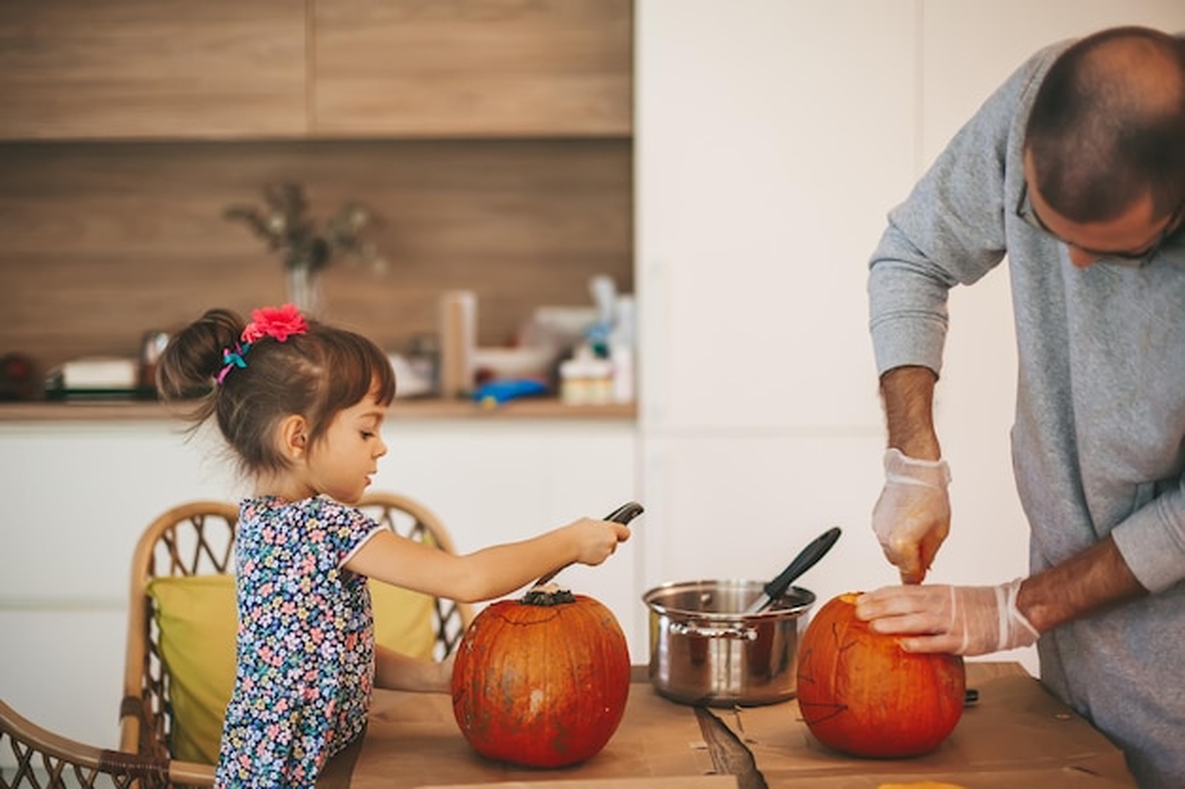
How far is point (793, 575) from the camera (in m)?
1.432
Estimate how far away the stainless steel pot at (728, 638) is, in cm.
140.8
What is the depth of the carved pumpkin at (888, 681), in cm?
127.8
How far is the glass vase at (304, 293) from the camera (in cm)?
338.1
